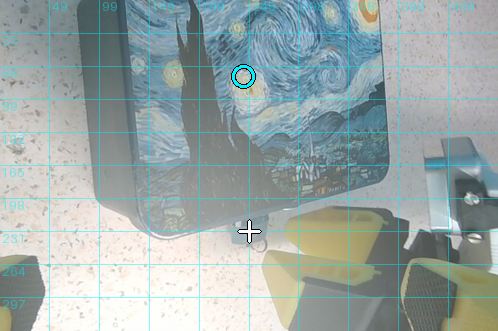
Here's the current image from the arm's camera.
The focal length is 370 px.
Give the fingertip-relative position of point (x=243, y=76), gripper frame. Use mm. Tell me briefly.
That's 10 millimetres to the right, 21 millimetres up and 101 millimetres forward.
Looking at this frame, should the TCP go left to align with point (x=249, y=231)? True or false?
false
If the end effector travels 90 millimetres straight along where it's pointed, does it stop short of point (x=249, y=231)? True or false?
true
